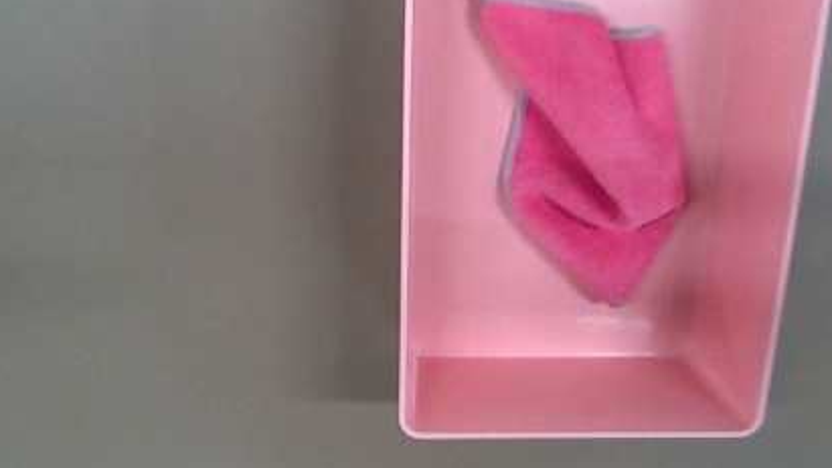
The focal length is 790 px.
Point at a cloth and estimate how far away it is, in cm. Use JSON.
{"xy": [592, 146], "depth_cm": 52.7}
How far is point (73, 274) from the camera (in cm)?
58.4
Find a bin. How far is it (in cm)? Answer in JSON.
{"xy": [442, 138], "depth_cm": 56.1}
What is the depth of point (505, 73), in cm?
55.1
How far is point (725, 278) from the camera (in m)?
0.561
